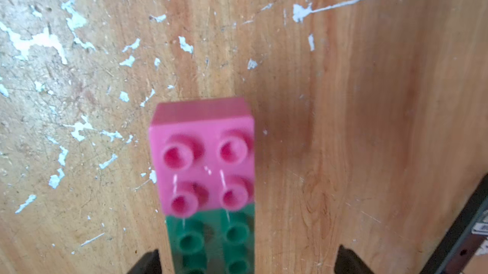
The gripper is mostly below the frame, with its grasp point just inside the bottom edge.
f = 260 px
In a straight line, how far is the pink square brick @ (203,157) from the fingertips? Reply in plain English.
About 4 centimetres straight-line.
